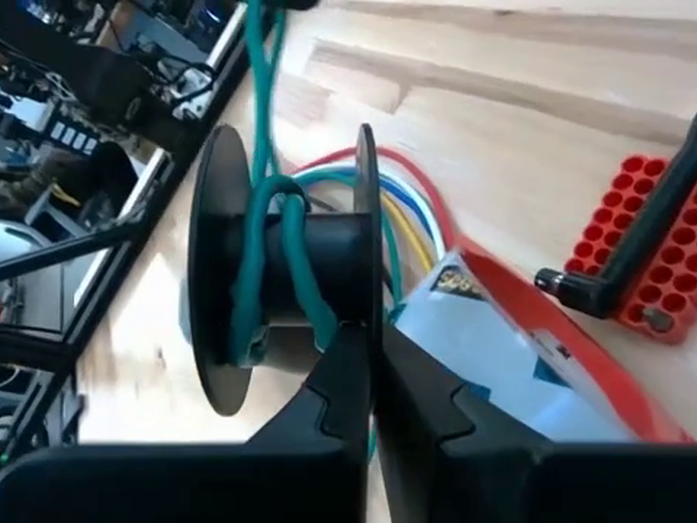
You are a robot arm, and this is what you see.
Q1. what is distance of the spot at (227,106) to the camera
I need it in inches. A rough figure will do. Tell me briefly.
A1. 23in from the camera.

Q2. what is distance of the spot at (70,324) to the camera
I need it in inches. A rough figure will do. Tell me briefly.
A2. 27in from the camera.

Q3. what is distance of the spot at (471,333) to the camera
I need it in inches. A rough figure will do. Tell me briefly.
A3. 5in from the camera.

Q4. what is distance of the spot at (188,391) to the camera
I need it in inches. A rough figure will do. Tell me briefly.
A4. 16in from the camera.

Q5. what is distance of the spot at (630,276) to the camera
I need it in inches. A rough figure will do. Tell me briefly.
A5. 7in from the camera.

Q6. what is distance of the spot at (477,397) to the camera
I need it in inches. A rough figure will do. Tell me briefly.
A6. 3in from the camera.

Q7. Where along the depth axis is the spot at (115,275), counting from the camera (inches)? A rough figure will do. Tell me briefly.
A7. Estimated at 25in.

Q8. The spot at (471,333) from the spot at (70,324), distance (inches)? A rough figure will do. Tell me briefly.
A8. 28in

